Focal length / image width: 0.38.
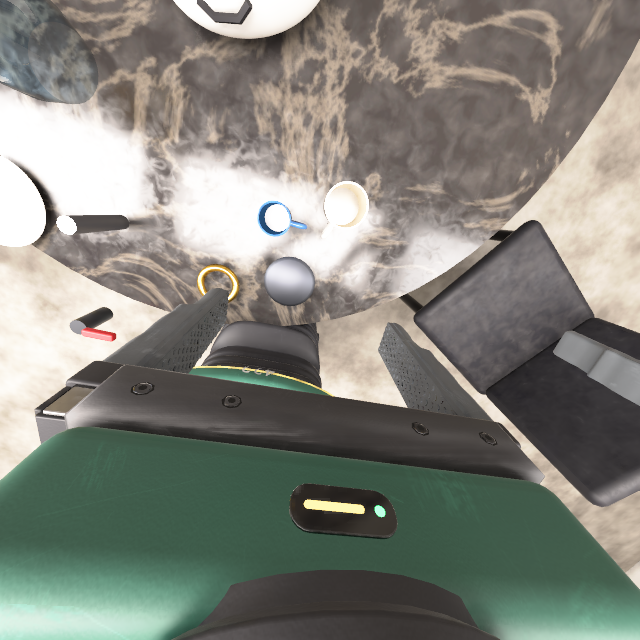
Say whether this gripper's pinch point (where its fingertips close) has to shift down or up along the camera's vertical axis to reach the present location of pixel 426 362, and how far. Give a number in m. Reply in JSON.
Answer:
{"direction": "down", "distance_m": 0.020}

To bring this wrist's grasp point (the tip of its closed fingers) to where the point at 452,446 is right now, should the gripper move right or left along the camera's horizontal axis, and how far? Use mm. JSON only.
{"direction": "right", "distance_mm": 43}

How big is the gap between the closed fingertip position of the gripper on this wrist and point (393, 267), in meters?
0.541

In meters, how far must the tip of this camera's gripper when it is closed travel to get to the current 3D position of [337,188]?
0.499

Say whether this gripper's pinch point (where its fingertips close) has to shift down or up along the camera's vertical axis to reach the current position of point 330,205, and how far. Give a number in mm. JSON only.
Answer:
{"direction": "up", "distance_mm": 264}

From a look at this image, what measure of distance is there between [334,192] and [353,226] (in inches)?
4.33

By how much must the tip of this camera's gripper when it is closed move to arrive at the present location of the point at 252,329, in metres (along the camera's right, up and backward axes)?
(-0.170, -0.024, -0.513)

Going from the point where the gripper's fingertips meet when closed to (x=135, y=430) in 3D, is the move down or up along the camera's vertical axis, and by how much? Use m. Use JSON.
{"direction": "down", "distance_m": 0.021}

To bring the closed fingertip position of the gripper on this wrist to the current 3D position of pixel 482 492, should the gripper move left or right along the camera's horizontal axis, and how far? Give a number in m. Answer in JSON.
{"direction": "right", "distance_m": 0.043}

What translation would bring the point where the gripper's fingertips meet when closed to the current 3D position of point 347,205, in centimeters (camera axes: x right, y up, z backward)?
(7.2, 26.4, -42.0)

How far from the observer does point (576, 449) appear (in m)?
0.774

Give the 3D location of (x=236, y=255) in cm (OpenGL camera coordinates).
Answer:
(-20.3, 15.7, -64.2)

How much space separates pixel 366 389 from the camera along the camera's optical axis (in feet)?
5.644

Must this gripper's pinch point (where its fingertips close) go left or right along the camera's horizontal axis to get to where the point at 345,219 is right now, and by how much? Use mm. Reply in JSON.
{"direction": "right", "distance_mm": 68}

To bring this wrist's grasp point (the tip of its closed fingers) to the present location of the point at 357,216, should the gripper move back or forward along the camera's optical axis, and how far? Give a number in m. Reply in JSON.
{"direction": "forward", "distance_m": 0.413}

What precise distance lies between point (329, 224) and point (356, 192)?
0.087 metres

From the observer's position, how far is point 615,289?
1533mm

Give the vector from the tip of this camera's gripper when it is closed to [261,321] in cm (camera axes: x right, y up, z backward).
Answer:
(-14.9, -0.2, -52.6)

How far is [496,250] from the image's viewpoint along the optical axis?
909mm

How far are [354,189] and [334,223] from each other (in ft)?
0.262
